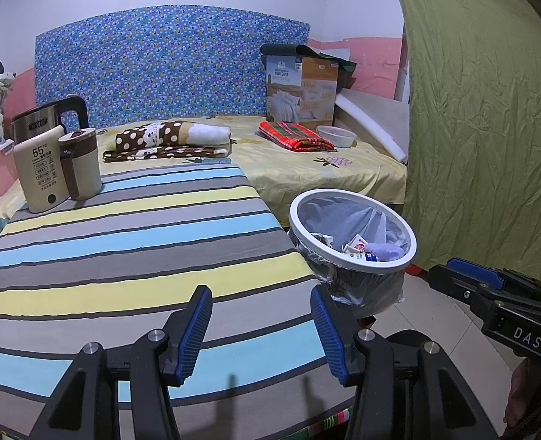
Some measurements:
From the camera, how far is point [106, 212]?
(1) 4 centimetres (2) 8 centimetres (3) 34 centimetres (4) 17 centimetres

(3) 34 centimetres

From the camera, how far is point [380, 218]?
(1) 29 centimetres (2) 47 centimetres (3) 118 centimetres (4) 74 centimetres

(2) 47 centimetres

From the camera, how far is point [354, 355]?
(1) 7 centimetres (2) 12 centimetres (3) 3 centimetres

(1) 7 centimetres

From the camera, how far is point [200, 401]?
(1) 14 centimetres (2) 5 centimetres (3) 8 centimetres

(1) 14 centimetres

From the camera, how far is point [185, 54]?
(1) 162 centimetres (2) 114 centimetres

(2) 114 centimetres

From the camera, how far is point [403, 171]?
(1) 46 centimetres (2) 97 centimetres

(2) 97 centimetres

